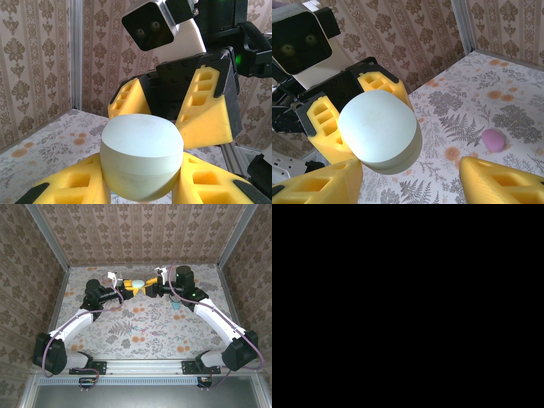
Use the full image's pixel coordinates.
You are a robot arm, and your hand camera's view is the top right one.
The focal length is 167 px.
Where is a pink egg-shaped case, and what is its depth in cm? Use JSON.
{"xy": [493, 140], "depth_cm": 39.5}
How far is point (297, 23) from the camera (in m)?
0.120
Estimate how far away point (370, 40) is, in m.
0.650
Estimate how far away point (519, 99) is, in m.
0.474
